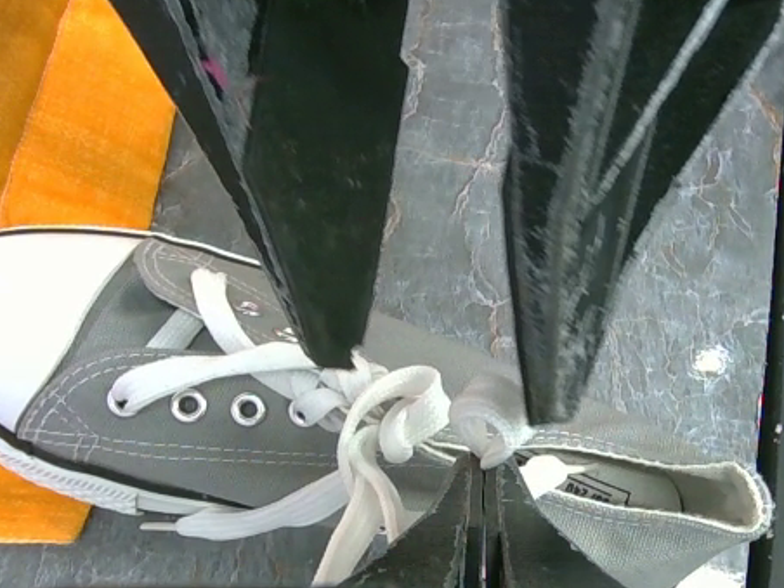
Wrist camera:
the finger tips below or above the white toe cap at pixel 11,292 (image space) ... below
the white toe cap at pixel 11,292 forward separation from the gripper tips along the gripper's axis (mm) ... 63
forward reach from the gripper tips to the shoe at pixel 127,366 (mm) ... 41
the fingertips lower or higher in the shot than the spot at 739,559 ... higher
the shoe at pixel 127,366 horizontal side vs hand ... left
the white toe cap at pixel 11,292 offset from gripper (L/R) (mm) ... 137 left
